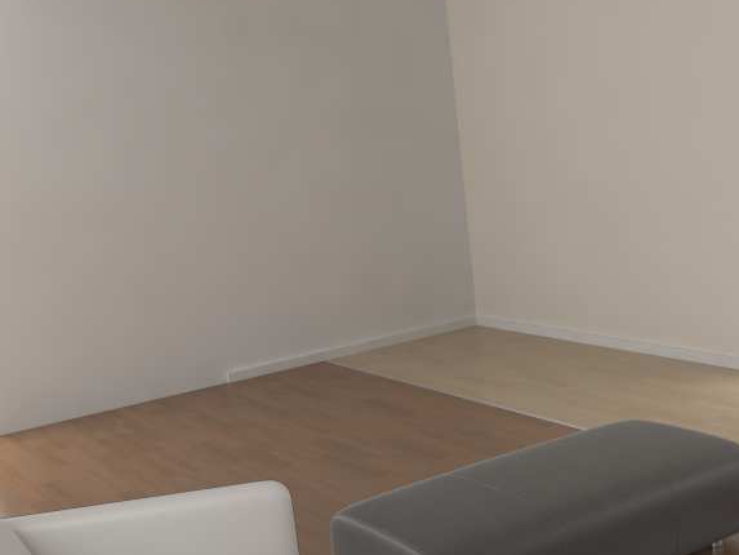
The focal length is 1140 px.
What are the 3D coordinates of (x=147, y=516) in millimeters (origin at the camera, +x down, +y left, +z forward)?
(579, 535, 2771)

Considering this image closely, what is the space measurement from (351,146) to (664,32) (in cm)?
220

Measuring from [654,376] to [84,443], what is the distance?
9.89 feet

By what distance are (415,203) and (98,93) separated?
2200 millimetres

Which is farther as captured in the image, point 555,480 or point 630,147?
point 630,147

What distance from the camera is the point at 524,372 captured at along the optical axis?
6.42 m

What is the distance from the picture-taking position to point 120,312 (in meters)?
6.69

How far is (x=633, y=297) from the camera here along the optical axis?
6.56 meters

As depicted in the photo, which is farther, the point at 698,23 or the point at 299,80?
the point at 299,80

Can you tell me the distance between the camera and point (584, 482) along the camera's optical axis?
346cm

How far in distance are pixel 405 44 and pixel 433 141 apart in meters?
0.66

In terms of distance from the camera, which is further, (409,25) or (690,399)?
(409,25)

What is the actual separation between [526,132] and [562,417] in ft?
7.72

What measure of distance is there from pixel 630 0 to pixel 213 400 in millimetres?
3223

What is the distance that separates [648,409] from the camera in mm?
5384

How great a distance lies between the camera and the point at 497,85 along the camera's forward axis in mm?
7354

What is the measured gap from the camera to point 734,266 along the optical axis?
231 inches

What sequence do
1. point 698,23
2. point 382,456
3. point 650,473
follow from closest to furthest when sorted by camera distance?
point 650,473 → point 382,456 → point 698,23

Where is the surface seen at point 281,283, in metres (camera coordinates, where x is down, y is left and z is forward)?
(0.04, 0.55, 7.20)

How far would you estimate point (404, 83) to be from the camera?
756 centimetres

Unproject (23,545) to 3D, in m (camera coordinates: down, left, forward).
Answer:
(0.63, 0.81, 2.71)

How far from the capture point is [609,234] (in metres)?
6.66

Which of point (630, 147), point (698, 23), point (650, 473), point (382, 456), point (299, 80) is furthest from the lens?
point (299, 80)
